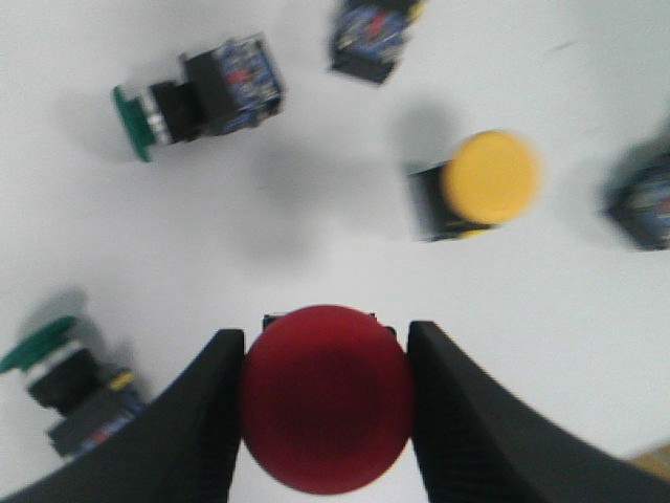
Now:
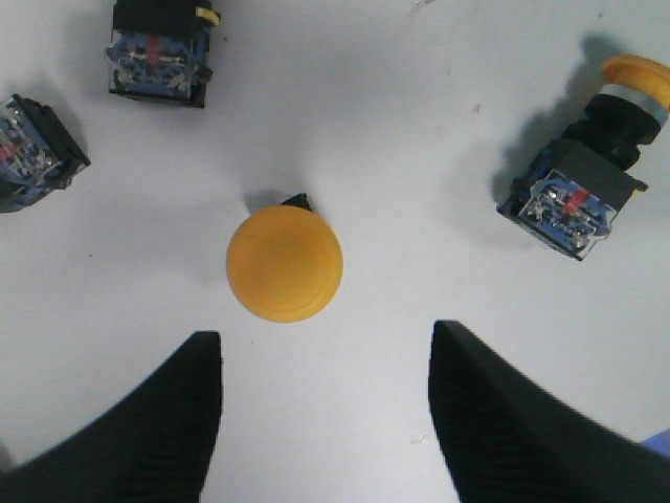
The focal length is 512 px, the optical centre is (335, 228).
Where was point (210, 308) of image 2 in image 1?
[355, 252]
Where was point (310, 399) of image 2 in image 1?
hidden
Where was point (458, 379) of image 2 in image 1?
on the gripper
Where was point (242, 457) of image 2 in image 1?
hidden
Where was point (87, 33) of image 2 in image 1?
[298, 14]
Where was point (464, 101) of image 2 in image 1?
[582, 122]
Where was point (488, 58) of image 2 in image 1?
[602, 94]
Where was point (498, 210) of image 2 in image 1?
[607, 211]
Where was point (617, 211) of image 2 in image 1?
out of view
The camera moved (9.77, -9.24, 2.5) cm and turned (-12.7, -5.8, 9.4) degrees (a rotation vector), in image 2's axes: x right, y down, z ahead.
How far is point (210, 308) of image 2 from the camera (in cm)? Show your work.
In image 1: (355, 252)
Lens distortion: small
Without the rotation = (355, 252) rotated by (12.7, 5.8, -9.4) degrees = (402, 130)
Disparity in x = 402 - 210 = 192 px
Pixels from centre = 402 - 335 = 67 px
Depth = (focal length · move right - pixels from centre · move ahead) / disparity = (512 · 9.77 - 67 · 2.5) / 192 = (5002.24 - 167.5) / 192 = 4834.74 / 192 = 25.2 cm
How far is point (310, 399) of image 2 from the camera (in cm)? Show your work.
In image 1: hidden, so can't triangulate
Depth by eye ≈ 25.8 cm
